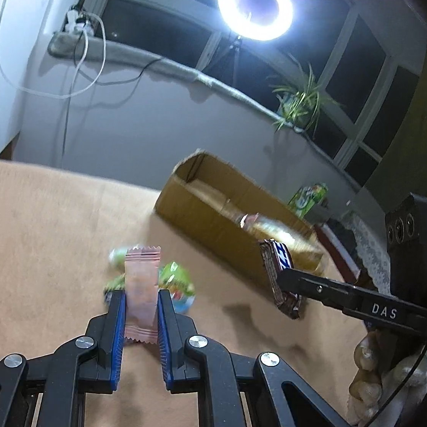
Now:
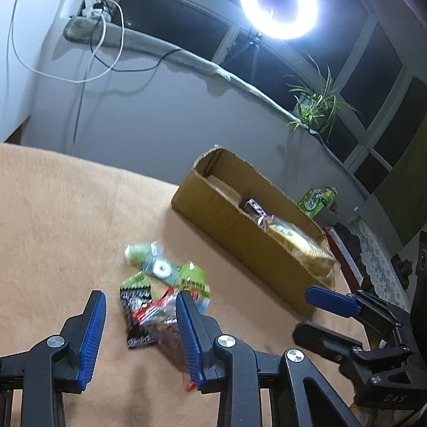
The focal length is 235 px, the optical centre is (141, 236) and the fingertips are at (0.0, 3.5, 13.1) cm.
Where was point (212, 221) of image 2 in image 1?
[194, 223]
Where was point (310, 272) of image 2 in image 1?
[296, 266]
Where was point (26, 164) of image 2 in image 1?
[14, 178]
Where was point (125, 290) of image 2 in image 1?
[109, 292]
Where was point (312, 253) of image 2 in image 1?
[296, 248]
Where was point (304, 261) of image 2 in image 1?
[289, 256]
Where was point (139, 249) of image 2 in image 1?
[123, 253]
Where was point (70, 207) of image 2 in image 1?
[57, 216]
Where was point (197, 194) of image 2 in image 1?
[178, 198]
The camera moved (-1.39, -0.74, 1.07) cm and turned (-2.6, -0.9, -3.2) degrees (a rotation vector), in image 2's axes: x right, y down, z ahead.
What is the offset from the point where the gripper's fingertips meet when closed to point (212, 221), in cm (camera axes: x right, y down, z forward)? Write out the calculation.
Match in image 1: (194, 223)
Lens distortion: too large to triangulate
Depth ~ 27.7 cm
Right of the camera ~ 8.6 cm
Down from the camera ~ -1.8 cm
Offset = (right, down, depth) - fingertips = (8.6, -1.8, 27.7) - (0.0, 3.5, 13.1) = (8.6, -5.3, 14.6) cm
Between the fingers? no
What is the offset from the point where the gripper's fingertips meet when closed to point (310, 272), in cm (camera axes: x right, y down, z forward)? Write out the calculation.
Match in image 1: (296, 266)
Lens distortion: too large to triangulate
Depth ~ 22.7 cm
Right of the camera ~ 20.3 cm
Down from the camera ~ 4.3 cm
Offset = (right, down, depth) - fingertips = (20.3, 4.3, 22.7) - (0.0, 3.5, 13.1) = (20.3, 0.8, 9.6) cm
Between the fingers? no
